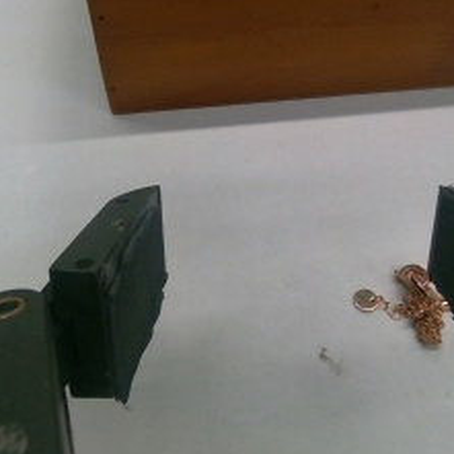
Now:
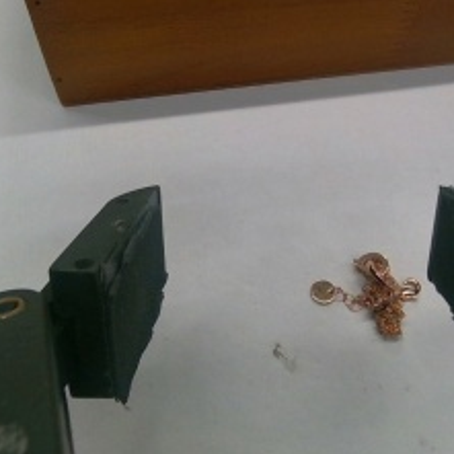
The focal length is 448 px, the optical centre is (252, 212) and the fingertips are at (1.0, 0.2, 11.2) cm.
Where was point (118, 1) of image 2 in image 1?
[175, 17]
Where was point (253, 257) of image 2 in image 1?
[298, 265]
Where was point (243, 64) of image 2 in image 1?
[286, 79]
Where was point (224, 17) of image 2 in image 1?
[273, 35]
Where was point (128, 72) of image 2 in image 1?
[178, 84]
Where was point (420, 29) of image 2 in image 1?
out of view
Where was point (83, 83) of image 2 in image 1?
[135, 93]
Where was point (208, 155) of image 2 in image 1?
[252, 165]
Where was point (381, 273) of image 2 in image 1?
[422, 284]
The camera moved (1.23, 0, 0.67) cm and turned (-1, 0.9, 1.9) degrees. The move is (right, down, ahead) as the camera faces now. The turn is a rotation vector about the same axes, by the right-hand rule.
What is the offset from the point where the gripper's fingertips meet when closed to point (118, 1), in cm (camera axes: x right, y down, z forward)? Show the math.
Match in image 1: (175, 17)
Lens distortion: small
Corrected for the turn = (175, 17) rotated by (1, -0.9, -1.9) degrees = (160, 10)
Parallax in x = 160 - 118 = 42 px
Pixels from centre = 160 - 252 = -92 px
Depth = (focal length · move right - pixels from centre · move ahead) / parallax = (448 · 1.23 - (-92) · 0.67) / 42 = (551.04 - (-61.64)) / 42 = 612.68 / 42 = 14.6 cm
Right of the camera = (x - centre x) · depth / focal length = (118 - 252) · 14.6 / 448 = -4.4 cm
Down from the camera = (y - centre y) · depth / focal length = (1 - 212) · 14.6 / 448 = -6.9 cm
Offset = (right, down, depth) - fingertips = (-4.4, -6.9, 14.6) - (1.0, 0.2, 11.2) = (-5.4, -7.1, 3.4) cm
Would the fingertips close on that exact spot? no
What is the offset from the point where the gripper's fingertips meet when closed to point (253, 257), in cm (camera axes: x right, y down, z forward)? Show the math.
Match in image 1: (298, 265)
Lens distortion: small
Corrected for the turn = (298, 265) rotated by (1, -0.9, -1.9) degrees = (292, 256)
Parallax in x = 292 - 253 = 39 px
Pixels from centre = 292 - 252 = 40 px
Depth = (focal length · move right - pixels from centre · move ahead) / parallax = (448 · 1.23 - 40 · 0.67) / 39 = (551.04 - 26.8) / 39 = 524.24 / 39 = 13.4 cm
Right of the camera = (x - centre x) · depth / focal length = (253 - 252) · 13.4 / 448 = 0.0 cm
Down from the camera = (y - centre y) · depth / focal length = (257 - 212) · 13.4 / 448 = 1.3 cm
Offset = (right, down, depth) - fingertips = (0.0, 1.3, 13.4) - (1.0, 0.2, 11.2) = (-1.0, 1.1, 2.2) cm
Would the fingertips close on that exact spot? no
